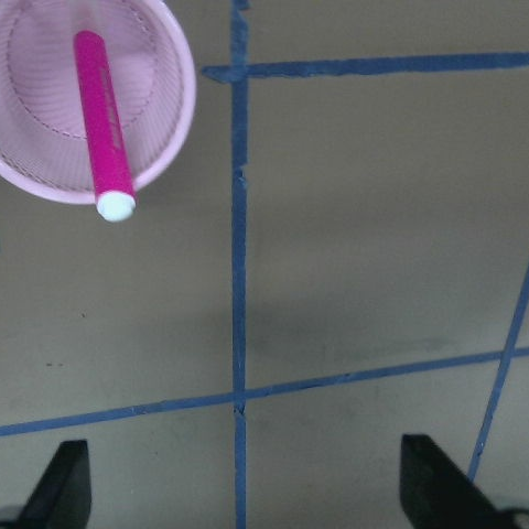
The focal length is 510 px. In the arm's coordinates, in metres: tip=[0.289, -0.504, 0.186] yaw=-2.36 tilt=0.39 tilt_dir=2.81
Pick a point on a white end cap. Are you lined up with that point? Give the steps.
White end cap: at (115, 204)
Where the gripper would land: (169, 231)
Gap right in the image ≈ -0.033 m
Gap up in the image ≈ 0.059 m
Image right, in the arm's axes = (cos(yaw), sin(yaw)) = (cos(-2.36), sin(-2.36)) = (-0.710, -0.704)
Image up, in the arm's axes = (-sin(yaw), cos(yaw)) = (0.704, -0.710)
Move = gap right × image right + gap up × image up = -0.033 × (-0.710, -0.704) + 0.059 × (0.704, -0.710) = (0.065, -0.019) m
New position = tip + move = (0.289, -0.504) + (0.065, -0.019) = (0.354, -0.523) m
Distance to move = √(0.065² + (-0.019)²) = 0.068 m
Lined up (within 0.02 m)? 0.068 ≥ 0.02, so no
